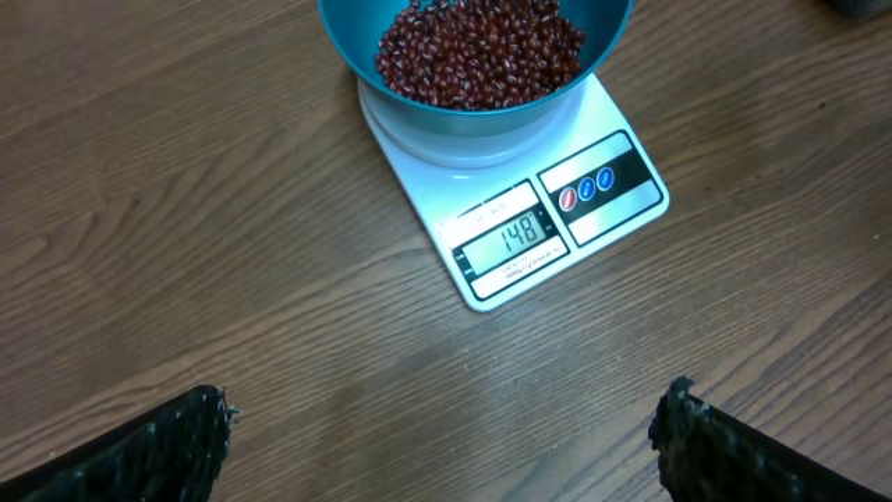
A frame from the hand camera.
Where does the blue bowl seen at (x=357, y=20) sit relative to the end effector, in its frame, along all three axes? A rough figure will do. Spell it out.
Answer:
five centimetres to the left / eight centimetres up / twenty-three centimetres forward
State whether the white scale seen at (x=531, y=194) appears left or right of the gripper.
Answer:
right
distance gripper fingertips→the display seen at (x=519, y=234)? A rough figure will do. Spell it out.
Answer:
twenty-one centimetres
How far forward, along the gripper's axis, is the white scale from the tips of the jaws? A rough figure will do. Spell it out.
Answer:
twenty-one centimetres
